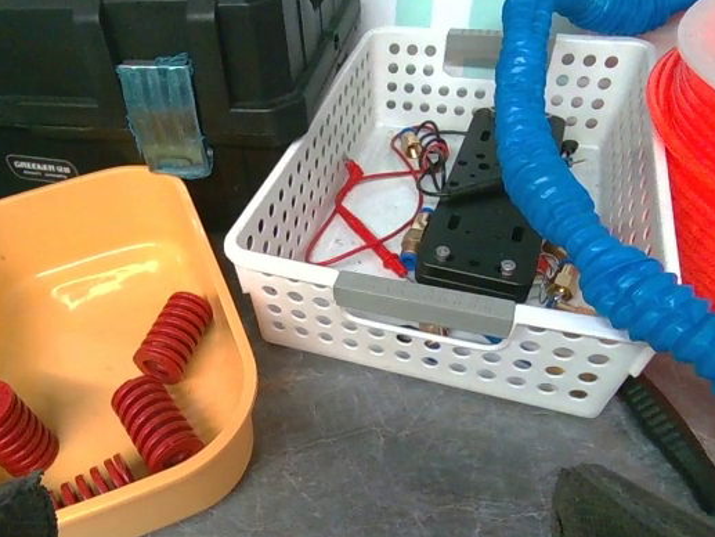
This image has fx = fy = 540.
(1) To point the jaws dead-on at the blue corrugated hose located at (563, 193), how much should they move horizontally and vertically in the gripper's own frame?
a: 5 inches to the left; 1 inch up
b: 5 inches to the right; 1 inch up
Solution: b
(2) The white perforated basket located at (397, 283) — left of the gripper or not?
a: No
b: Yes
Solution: a
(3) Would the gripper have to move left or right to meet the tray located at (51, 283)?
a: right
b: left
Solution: b
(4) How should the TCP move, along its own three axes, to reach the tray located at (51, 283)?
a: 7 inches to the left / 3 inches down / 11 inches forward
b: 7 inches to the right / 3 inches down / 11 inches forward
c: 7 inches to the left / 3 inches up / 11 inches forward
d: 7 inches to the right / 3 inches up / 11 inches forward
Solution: a
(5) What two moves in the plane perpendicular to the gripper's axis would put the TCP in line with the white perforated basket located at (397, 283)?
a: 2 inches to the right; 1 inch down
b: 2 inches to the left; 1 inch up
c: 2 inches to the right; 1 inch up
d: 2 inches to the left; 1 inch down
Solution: a
